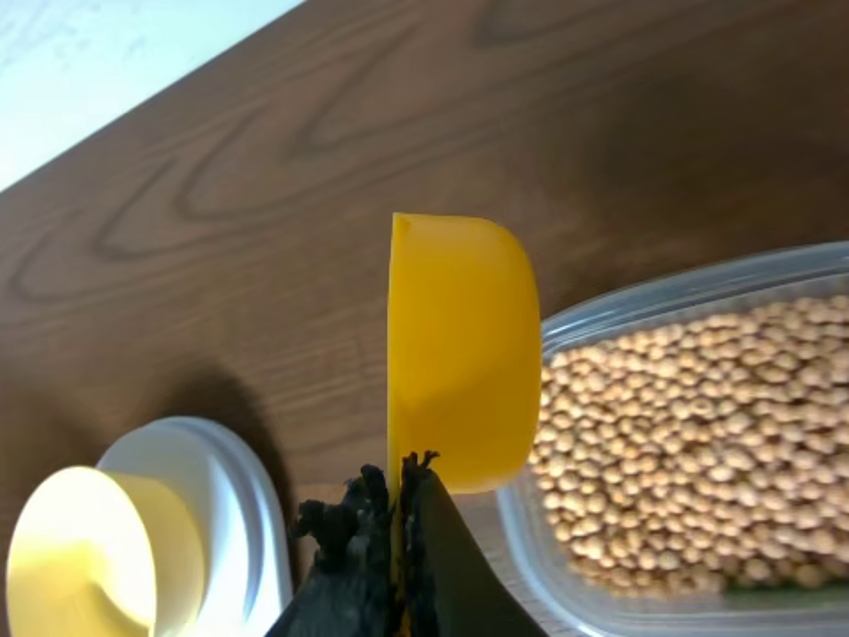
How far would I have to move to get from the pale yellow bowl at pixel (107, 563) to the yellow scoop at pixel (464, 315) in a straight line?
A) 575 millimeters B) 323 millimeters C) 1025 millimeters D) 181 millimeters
B
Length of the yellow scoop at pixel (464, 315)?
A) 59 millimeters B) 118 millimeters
A
